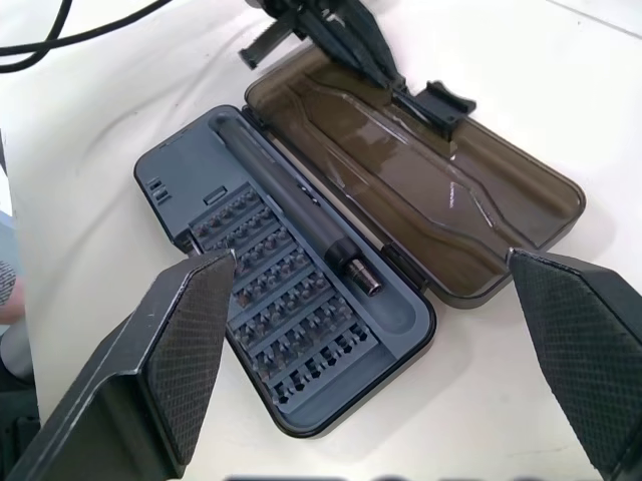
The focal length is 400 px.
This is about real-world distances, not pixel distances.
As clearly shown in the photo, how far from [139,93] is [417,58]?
227 mm

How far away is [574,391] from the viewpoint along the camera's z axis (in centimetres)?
7.5

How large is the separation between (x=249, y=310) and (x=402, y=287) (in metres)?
0.074

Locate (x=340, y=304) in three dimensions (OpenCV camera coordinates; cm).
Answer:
(1.1, 2.9, 18.1)

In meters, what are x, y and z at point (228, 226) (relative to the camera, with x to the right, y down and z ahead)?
(-0.049, -0.007, 0.221)

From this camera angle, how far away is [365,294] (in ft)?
0.593

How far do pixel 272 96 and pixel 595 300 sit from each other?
9.70 inches

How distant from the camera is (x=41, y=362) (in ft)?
0.732

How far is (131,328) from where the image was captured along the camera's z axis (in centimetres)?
6.4

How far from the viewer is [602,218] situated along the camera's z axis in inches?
7.30

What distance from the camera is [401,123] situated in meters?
0.238

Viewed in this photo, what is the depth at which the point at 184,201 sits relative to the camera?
23.4cm

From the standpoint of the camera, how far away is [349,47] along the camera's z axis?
0.827 ft

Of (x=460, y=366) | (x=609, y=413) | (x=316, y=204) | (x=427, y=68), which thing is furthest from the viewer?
(x=427, y=68)

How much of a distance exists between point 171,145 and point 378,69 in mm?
144

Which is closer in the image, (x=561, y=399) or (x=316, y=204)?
(x=561, y=399)

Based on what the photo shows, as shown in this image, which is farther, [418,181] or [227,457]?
[418,181]

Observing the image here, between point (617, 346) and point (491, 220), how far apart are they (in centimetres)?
13.7

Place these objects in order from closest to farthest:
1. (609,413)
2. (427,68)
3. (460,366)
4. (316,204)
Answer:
(609,413) < (460,366) < (316,204) < (427,68)

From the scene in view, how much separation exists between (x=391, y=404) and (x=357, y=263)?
6.4 cm

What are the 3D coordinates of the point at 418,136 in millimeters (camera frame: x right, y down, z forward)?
(60, -61, 230)

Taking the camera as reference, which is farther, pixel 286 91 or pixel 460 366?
pixel 286 91

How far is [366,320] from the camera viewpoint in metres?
0.175
